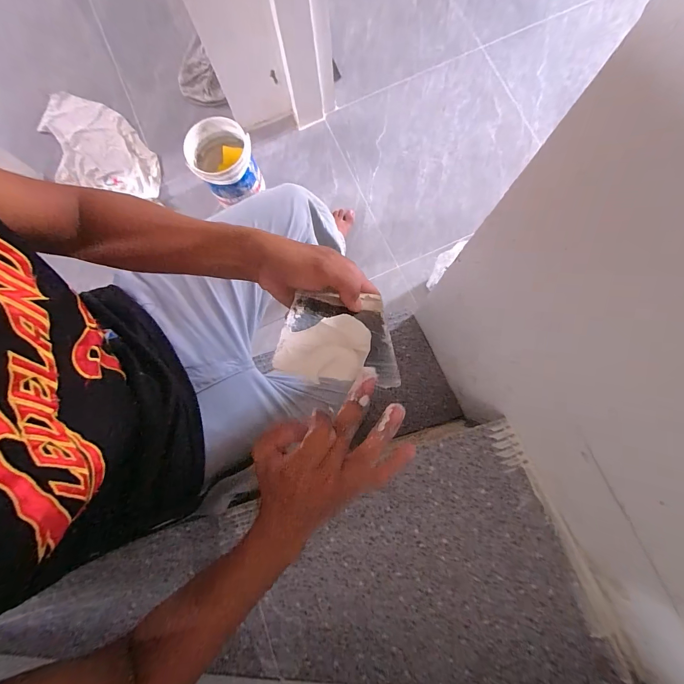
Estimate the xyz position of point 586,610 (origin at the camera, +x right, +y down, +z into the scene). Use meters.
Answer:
(0.328, 0.360, 0.442)

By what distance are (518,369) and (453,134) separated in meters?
0.955

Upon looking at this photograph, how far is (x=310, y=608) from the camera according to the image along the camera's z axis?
0.457m

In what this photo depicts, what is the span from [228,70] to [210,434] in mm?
1112

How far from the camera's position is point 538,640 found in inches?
17.50

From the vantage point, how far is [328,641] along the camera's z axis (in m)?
0.448

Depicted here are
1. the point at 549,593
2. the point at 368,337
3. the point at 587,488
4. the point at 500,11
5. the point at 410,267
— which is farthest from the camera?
the point at 500,11

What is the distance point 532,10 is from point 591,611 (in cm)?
164.8

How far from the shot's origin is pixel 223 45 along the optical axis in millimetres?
944

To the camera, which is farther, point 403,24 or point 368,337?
point 403,24

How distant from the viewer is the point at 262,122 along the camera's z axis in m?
1.130

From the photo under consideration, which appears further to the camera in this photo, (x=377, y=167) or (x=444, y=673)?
(x=377, y=167)

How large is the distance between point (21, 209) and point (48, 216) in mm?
19

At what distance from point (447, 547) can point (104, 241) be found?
567 millimetres

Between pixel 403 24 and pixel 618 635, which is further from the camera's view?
pixel 403 24

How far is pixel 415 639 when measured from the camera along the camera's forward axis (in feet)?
1.468

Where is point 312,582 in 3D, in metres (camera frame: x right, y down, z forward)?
(-0.041, 0.336, 0.460)

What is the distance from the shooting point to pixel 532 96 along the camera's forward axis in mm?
1124

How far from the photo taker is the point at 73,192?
326 millimetres

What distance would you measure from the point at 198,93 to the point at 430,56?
81.7 centimetres

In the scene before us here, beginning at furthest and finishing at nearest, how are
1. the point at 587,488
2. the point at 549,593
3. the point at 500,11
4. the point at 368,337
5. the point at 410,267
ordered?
the point at 500,11
the point at 410,267
the point at 549,593
the point at 587,488
the point at 368,337

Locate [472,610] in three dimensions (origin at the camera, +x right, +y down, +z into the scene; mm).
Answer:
(179, 367, 451)

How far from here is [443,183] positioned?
107.8 centimetres
